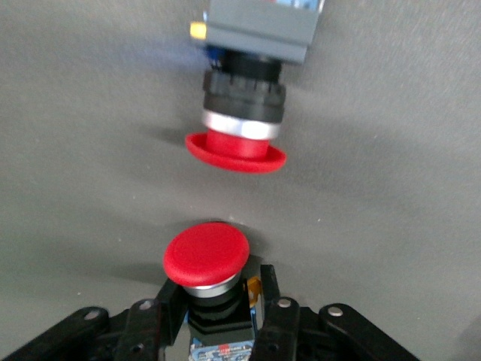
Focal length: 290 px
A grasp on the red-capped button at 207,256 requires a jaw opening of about 3.9 cm.
